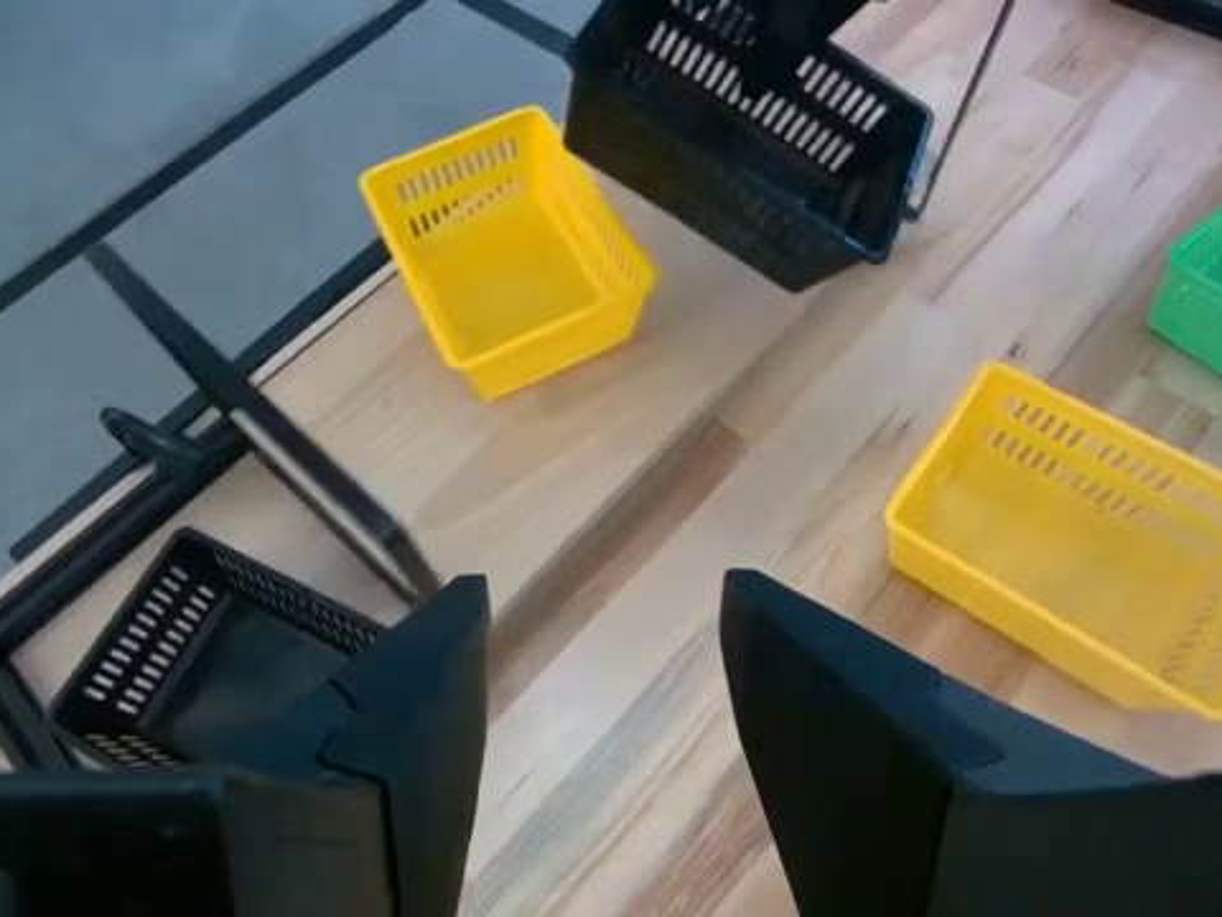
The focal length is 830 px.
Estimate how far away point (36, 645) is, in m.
0.46
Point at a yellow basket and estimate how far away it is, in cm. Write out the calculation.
Pixel: (1106, 546)
Opposite edges: (1041, 653), (1150, 436)
Span in pixels = √((1150 - 1041)² + (653 - 436)²) = 243 px
Real span ≈ 11.6 cm
Depth = focal length · real span / span in pixels = 830 · 11.6 / 243 = 39.6 cm
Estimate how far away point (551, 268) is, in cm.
50.3
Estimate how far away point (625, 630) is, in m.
0.43
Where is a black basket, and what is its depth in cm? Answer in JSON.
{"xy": [227, 638], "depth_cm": 45.3}
